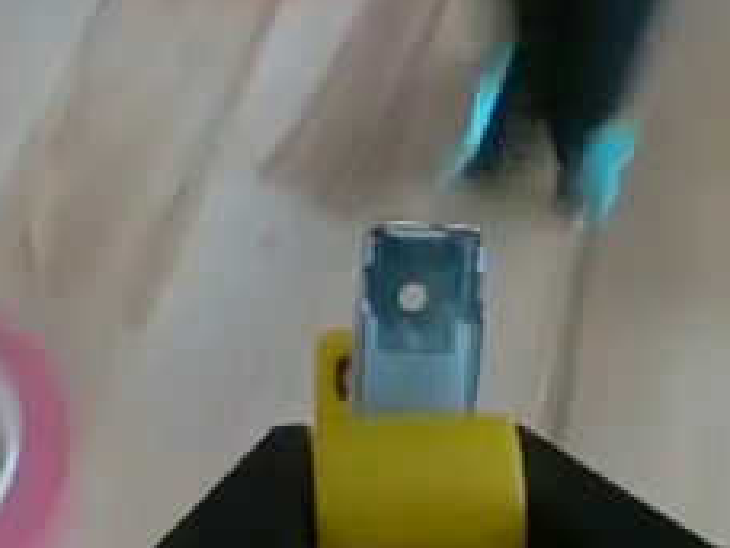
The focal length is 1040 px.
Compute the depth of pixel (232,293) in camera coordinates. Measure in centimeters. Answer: Roughly 24.5 cm.
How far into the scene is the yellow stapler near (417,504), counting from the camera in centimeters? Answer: 8.9 cm from the camera.
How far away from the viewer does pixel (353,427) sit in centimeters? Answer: It's 9.5 cm away.
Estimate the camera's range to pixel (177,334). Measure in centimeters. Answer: Roughly 23.7 cm from the viewpoint.
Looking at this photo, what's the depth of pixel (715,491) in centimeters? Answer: About 25.9 cm.
